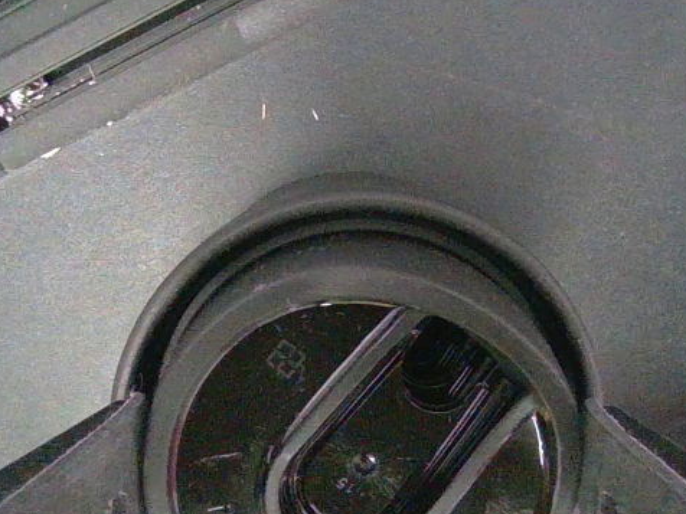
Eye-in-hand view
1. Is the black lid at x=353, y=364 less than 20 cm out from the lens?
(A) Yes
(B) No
A
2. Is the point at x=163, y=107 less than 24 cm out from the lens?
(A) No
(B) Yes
B
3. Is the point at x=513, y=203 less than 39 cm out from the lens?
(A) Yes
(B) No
A
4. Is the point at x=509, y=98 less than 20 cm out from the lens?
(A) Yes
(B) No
A
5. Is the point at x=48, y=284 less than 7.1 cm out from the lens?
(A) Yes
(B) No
B
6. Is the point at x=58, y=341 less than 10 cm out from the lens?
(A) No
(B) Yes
A
